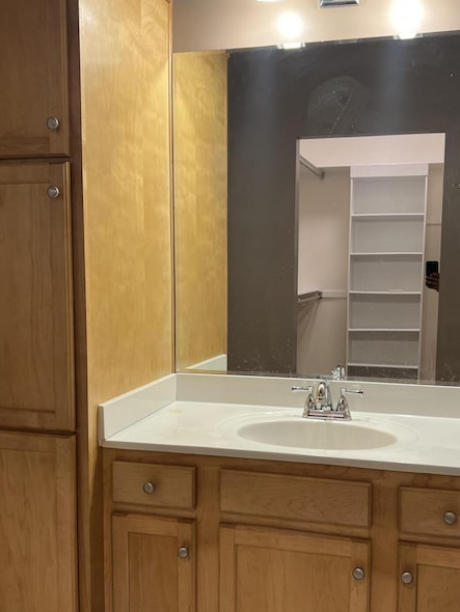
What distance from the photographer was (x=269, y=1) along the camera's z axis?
2112 millimetres

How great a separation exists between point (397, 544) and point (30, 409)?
1036 mm

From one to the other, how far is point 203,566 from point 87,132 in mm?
1209

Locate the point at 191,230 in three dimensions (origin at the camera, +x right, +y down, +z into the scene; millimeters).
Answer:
(-134, -264, 2276)

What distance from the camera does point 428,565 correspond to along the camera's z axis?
1.55 meters

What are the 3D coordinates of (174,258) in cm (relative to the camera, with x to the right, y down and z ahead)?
(-19, -17, 228)

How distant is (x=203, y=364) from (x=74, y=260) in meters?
0.71

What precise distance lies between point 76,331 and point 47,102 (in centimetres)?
60

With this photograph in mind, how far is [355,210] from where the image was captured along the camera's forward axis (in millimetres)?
2055

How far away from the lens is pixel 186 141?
2.26 meters

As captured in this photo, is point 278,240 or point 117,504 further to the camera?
point 278,240

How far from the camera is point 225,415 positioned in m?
2.06

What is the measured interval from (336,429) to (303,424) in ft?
0.34

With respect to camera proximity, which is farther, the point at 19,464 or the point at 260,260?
the point at 260,260

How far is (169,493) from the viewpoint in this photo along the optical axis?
1.75 m

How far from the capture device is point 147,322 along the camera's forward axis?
6.83 ft

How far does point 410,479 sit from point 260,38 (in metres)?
1.49

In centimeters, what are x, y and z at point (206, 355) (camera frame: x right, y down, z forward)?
(-8, 17, 226)

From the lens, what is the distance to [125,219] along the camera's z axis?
1.93 meters

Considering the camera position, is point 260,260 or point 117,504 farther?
point 260,260

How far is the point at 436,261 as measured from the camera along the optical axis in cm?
200
